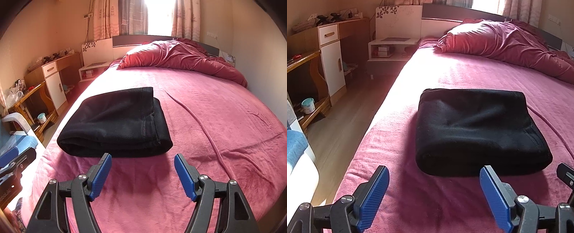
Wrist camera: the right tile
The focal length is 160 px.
Quick check: how far is the spot at pixel 518,158 from the black pants near 476,129? Roughly is fine. Reply in plain English.
They're about 10 cm apart.

How far from the bed near 463,227 is the spot at pixel 331,69? Roughly is fine. Reply in plain English.
Best guess: 143 cm.

So how far away from us is the black pants near 476,129 in this picture? Roughly is fine. Reply in plain English.
It's 30 cm away.

Which sits in front relative to the camera, the spot at pixel 364,155 or the bed near 463,227? Reply in plain English.
Going with the bed near 463,227.

Roughly how far is the spot at pixel 318,168 from the spot at pixel 419,105 in the actual scene? Roughly is fine. Reply in plain English.
approx 78 cm

Does the spot at pixel 419,105 lie farther from the camera than the spot at pixel 518,158? Yes or no?
Yes.

Please estimate how far the spot at pixel 419,186 lies from the spot at pixel 363,155. Roughly is fine. Reply in plain English.
Straight line: 14 cm.

I need to know which of the spot at pixel 363,155 and the spot at pixel 419,186 is farther from the camera. Reply in plain English.
The spot at pixel 363,155, by depth.

